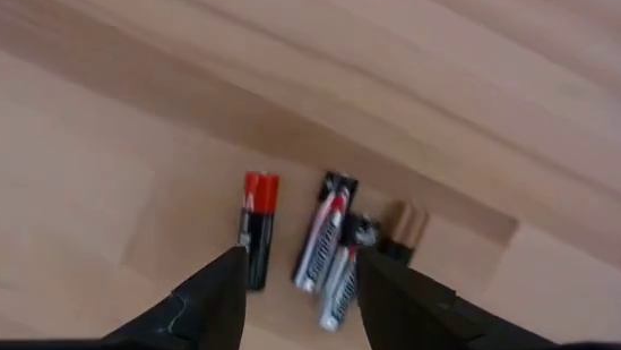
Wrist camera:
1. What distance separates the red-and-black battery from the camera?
149 millimetres
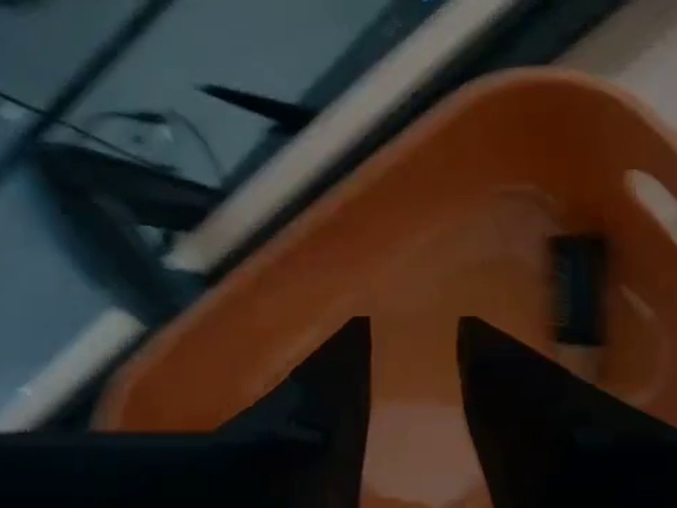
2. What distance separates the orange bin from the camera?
142 millimetres
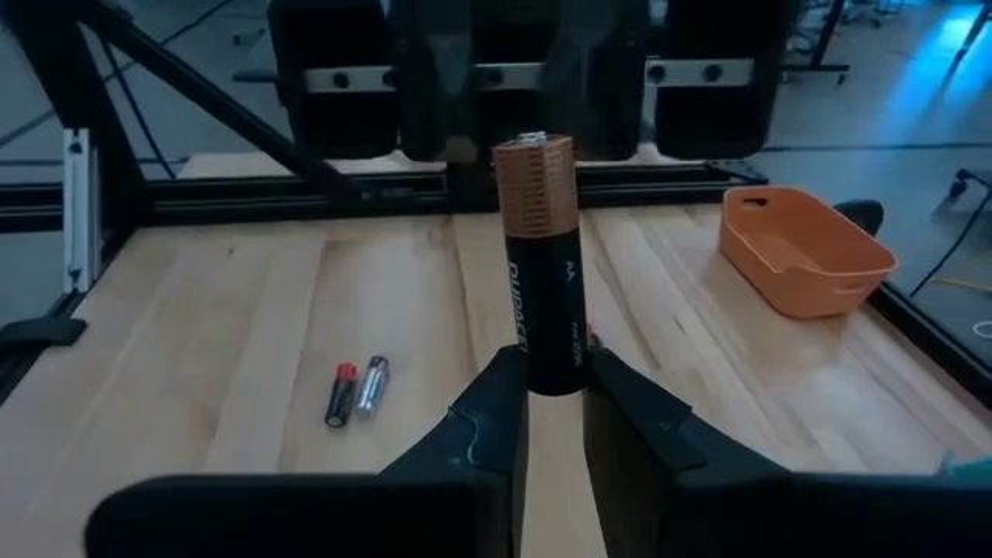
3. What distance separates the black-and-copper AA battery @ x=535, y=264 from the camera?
92 millimetres
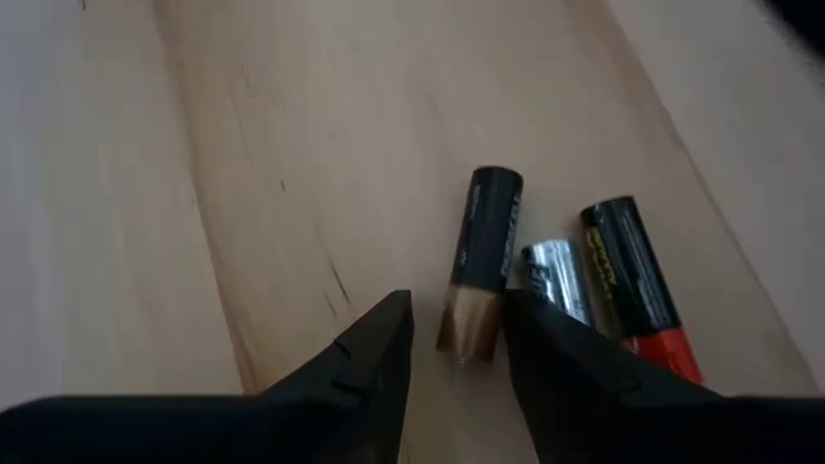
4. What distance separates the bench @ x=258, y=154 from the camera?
119 millimetres
